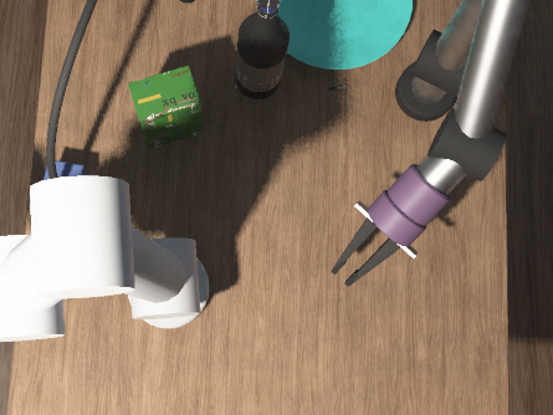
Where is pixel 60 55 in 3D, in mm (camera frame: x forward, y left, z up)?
(1451, 361, 254)

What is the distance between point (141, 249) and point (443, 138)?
1.541ft

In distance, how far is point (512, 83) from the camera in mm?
2370

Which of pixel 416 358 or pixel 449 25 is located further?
pixel 416 358

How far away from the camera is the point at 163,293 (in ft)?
3.74

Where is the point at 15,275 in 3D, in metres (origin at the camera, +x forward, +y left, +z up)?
(0.876, 0.263, -0.068)

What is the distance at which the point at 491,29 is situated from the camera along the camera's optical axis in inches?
44.13

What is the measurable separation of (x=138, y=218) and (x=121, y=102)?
197 millimetres

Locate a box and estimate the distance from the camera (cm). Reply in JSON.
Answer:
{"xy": [167, 107], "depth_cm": 127.8}

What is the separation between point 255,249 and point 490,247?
1.255 feet

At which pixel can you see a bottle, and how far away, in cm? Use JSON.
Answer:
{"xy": [261, 50], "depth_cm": 126.0}

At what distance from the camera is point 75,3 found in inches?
57.86

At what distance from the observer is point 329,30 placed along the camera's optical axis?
58.52 inches

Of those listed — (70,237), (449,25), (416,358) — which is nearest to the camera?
(70,237)

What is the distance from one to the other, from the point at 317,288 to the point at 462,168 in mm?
327

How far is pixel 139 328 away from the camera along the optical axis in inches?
54.15

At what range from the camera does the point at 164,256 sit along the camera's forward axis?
1084 mm

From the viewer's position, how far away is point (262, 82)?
4.508 feet
